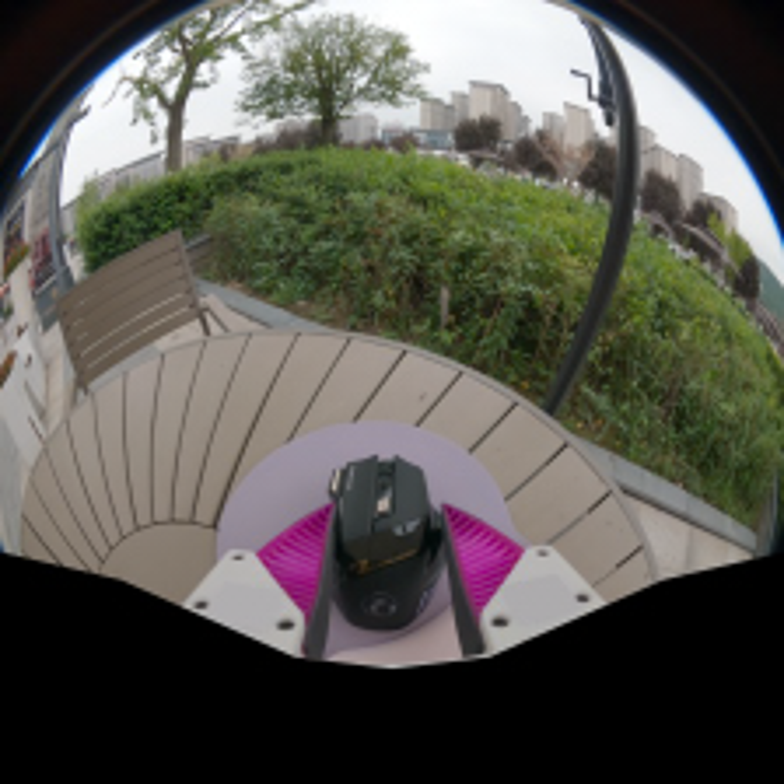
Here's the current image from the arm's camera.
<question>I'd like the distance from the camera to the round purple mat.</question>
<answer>Its depth is about 0.232 m.</answer>
